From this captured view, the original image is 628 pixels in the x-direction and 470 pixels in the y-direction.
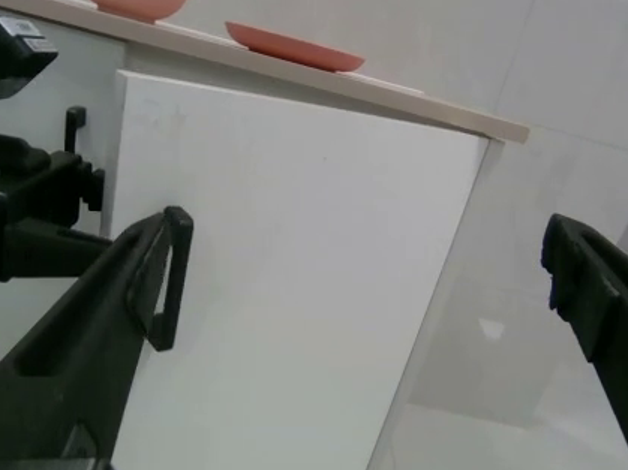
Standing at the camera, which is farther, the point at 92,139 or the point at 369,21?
the point at 369,21

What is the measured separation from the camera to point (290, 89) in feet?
1.645

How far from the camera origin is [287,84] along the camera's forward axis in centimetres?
50.0

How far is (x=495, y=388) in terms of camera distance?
1322 millimetres

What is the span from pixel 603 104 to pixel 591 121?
0.044m

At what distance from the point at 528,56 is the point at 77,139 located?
0.915 meters

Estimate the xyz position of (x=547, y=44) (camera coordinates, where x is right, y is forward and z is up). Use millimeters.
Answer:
(494, 1024, 404)

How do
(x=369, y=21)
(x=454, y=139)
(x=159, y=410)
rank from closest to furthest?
(x=454, y=139) → (x=159, y=410) → (x=369, y=21)

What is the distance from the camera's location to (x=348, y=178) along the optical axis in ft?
1.729

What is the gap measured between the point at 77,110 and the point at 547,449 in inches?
51.13

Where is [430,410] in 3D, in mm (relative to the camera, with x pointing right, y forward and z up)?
(312, 1295, -472)

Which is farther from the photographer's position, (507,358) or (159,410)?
(507,358)

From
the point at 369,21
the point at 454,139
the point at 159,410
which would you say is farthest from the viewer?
the point at 369,21

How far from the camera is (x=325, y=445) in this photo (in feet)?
2.154

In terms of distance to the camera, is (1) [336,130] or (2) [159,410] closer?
(1) [336,130]

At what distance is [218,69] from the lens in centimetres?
49.7

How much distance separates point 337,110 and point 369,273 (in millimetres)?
188

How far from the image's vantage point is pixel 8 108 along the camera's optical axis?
0.523 meters

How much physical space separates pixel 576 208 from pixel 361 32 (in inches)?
25.17

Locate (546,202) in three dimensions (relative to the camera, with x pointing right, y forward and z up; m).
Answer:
(0.546, 1.138, 0.075)

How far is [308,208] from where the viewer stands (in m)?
0.542

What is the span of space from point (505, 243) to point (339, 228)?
2.522ft

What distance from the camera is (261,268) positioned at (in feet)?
1.873
